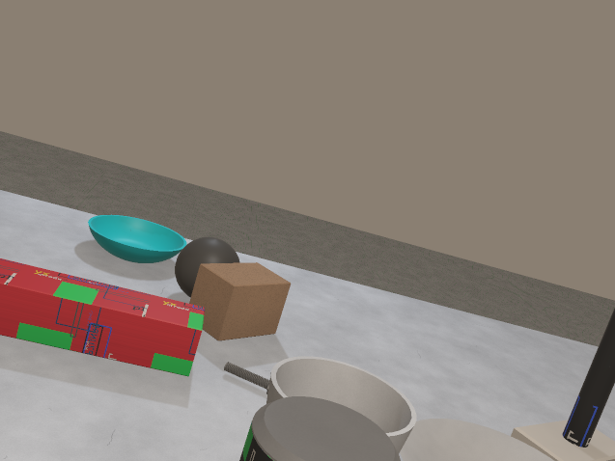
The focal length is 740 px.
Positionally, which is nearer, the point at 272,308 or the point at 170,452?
the point at 170,452

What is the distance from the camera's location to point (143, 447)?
48.1 cm

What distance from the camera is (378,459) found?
0.305 meters

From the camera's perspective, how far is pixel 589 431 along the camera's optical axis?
639 millimetres

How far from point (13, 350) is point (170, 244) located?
311 mm

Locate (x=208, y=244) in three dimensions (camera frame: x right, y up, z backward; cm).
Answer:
(-9.7, -1.4, -72.7)

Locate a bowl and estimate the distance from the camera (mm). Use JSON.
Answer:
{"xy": [136, 237], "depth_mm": 855}

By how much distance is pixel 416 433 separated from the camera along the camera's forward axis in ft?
1.869

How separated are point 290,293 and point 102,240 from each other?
8.52 inches

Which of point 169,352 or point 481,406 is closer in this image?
point 169,352

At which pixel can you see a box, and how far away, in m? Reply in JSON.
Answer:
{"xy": [239, 299], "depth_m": 0.669}

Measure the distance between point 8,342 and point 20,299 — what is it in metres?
0.033

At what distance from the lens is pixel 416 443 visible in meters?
0.560

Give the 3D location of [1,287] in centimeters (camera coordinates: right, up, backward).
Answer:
(-22.6, -4.2, -55.7)

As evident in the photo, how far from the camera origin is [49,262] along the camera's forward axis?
73.1 centimetres

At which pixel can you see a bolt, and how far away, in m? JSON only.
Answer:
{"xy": [247, 375], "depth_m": 0.604}

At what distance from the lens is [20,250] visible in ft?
2.430

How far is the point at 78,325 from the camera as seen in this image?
22.44 inches
